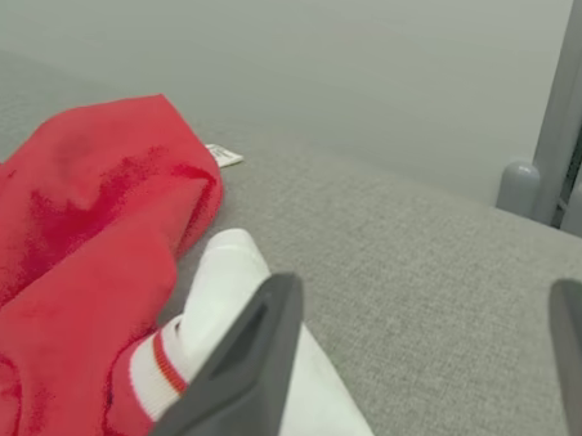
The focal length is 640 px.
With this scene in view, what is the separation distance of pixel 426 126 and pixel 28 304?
18.90 inches

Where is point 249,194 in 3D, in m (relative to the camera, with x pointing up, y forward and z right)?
(0.012, 0.332, -0.020)

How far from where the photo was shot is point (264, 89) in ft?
2.380

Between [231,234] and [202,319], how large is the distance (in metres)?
0.054

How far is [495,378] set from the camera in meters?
0.224

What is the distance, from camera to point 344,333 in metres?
0.245

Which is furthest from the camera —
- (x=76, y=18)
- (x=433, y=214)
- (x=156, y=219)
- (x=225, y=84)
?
(x=76, y=18)

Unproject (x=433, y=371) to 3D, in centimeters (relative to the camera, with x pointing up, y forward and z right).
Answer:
(-5.7, 22.8, 5.2)

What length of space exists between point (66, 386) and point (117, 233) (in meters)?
0.070

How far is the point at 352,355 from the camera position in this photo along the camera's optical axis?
235 millimetres

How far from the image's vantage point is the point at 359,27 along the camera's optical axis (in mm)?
616

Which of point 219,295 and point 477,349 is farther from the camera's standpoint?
point 477,349

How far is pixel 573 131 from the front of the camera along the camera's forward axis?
1.791 ft

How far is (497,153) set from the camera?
595 mm

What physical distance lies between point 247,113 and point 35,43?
332mm

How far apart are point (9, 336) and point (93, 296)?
26 mm

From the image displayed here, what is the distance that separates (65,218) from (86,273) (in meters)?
0.052

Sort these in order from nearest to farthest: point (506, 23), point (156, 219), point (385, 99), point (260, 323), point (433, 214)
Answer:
1. point (260, 323)
2. point (156, 219)
3. point (433, 214)
4. point (506, 23)
5. point (385, 99)

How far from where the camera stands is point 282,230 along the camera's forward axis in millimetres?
302

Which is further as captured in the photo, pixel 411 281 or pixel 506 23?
pixel 506 23

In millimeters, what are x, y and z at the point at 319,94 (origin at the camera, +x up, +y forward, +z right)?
(130, 684, 32)

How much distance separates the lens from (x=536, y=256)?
0.297 metres

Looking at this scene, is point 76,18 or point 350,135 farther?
point 76,18
